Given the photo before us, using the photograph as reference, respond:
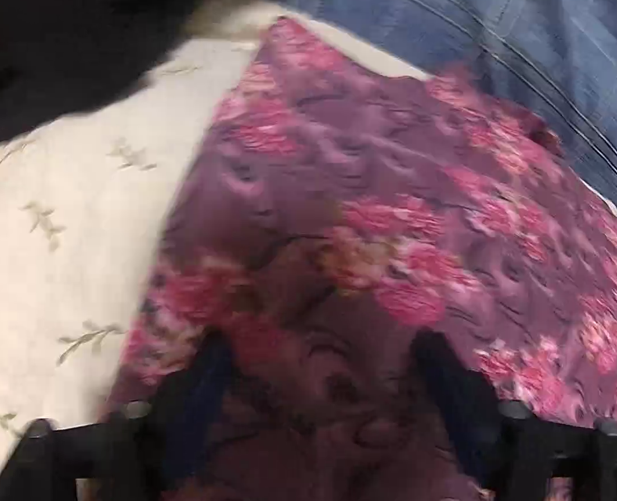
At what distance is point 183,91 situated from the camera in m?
0.175

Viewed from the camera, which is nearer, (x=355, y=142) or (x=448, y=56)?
(x=355, y=142)

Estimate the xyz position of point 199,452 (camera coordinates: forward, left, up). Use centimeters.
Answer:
(7.8, 2.9, -5.2)

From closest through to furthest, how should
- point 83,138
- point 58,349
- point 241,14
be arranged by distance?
point 58,349
point 83,138
point 241,14

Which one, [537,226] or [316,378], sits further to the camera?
[537,226]

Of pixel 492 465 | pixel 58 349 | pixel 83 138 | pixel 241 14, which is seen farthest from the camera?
pixel 241 14

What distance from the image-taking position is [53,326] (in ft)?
0.333

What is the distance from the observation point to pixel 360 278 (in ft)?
0.419

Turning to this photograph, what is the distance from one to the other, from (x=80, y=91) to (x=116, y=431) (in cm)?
16.0

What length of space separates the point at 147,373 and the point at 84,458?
0.137ft

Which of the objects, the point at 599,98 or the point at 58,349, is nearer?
the point at 58,349

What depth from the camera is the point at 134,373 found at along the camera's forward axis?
100 millimetres

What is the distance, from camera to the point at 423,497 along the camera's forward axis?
0.096 m

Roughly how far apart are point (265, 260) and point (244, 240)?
1.0cm

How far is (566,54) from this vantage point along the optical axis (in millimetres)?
219

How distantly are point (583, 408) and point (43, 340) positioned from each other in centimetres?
24.1

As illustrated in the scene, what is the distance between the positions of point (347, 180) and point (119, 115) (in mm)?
117

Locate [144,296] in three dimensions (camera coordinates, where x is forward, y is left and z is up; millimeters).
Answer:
(117, 58, -16)

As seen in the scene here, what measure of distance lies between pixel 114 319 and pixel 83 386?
0.088ft

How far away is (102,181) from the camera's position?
0.437 feet

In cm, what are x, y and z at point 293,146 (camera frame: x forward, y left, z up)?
(15.1, 0.7, 4.5)

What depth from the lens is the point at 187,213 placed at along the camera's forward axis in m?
0.124

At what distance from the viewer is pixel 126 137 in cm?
14.8
